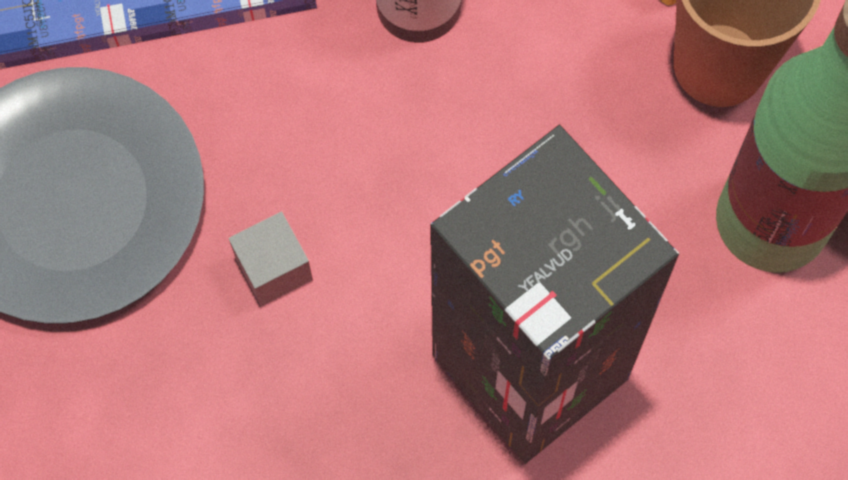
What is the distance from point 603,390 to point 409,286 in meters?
0.118

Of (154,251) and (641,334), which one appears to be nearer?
(641,334)

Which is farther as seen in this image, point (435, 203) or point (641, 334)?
point (435, 203)

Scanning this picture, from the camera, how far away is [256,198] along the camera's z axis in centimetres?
89.2

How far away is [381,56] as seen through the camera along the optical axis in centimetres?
91.9

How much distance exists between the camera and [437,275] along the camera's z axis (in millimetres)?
730

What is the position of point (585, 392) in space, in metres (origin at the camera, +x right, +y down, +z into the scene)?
(0.075, 0.071, 0.791)

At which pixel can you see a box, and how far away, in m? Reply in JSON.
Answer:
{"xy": [544, 291], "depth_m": 0.669}

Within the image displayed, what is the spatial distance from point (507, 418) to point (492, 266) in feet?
0.498

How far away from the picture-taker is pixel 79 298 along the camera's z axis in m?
0.861

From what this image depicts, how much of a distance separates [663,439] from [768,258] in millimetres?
106

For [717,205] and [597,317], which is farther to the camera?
[717,205]

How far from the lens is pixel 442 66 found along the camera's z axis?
0.917 meters

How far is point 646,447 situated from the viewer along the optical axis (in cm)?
84.5

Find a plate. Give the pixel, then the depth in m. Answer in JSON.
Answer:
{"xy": [90, 193], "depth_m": 0.890}

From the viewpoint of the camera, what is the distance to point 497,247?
67.5 cm

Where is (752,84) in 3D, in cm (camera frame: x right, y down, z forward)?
(17.0, -8.1, 87.7)

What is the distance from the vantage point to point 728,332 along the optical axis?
2.838 feet

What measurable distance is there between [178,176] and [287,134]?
6.3 cm
